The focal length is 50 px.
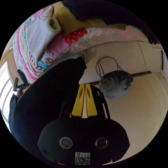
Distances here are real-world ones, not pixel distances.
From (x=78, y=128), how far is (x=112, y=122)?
4.0 cm

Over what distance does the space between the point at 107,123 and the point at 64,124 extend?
4.8 cm

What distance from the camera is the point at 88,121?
1.78 inches

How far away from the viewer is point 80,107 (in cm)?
6.6

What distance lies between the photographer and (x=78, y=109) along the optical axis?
0.209 ft

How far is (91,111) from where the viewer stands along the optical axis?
61 mm

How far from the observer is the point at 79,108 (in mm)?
65

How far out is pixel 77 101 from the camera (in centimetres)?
7.4

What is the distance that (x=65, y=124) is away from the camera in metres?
0.042

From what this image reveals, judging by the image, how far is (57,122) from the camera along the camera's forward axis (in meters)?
0.042

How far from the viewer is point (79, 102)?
73 millimetres

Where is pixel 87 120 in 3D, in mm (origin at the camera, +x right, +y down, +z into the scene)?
(5, 39, 47)

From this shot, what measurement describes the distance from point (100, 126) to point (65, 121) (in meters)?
0.040

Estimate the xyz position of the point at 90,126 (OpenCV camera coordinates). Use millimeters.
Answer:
(7, 43, 40)

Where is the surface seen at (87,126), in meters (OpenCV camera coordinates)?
(0.004, 0.043, 0.040)
